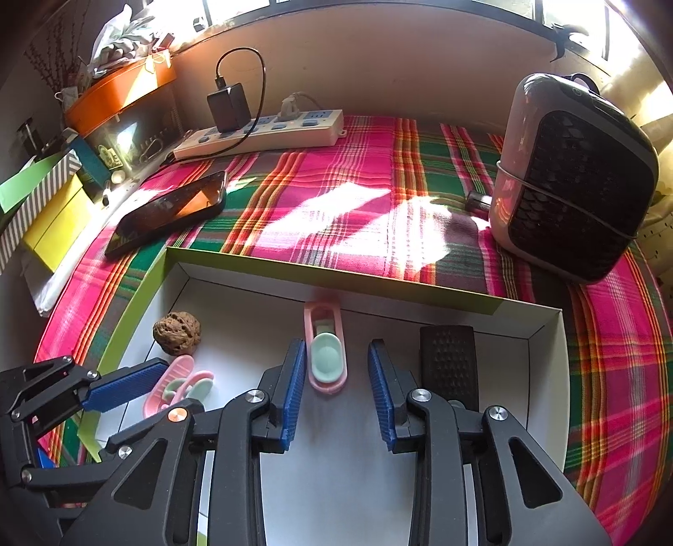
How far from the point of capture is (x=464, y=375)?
0.316 feet

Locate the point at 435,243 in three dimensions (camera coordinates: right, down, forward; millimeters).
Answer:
(70, -27, 170)

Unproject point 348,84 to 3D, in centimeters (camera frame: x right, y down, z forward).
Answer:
(2.2, -30.9, 31.9)

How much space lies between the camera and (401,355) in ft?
0.414

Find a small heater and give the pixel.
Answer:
[576, 177]

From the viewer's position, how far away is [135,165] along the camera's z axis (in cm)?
34.7

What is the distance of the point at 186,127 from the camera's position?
0.421 metres

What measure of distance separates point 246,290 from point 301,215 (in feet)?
0.251

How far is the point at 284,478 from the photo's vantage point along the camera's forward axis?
96 millimetres

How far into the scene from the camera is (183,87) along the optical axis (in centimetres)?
35.0

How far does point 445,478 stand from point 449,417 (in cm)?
2.4

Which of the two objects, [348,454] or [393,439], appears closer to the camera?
[393,439]

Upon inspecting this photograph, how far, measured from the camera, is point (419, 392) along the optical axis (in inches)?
3.09

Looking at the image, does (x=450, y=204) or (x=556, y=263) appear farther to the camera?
(x=450, y=204)

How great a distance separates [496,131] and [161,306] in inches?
18.59

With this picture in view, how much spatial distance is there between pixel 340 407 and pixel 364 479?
1.54 inches

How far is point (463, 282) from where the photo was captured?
150 millimetres

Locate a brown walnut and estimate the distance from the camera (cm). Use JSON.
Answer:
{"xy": [177, 333], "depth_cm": 12.0}

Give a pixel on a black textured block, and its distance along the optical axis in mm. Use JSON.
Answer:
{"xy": [448, 361], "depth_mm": 101}

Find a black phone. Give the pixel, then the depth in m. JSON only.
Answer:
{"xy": [168, 212], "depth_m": 0.218}

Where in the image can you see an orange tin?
(122, 95)

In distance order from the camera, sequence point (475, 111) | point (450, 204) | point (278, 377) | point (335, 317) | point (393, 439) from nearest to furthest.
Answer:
1. point (393, 439)
2. point (278, 377)
3. point (335, 317)
4. point (450, 204)
5. point (475, 111)
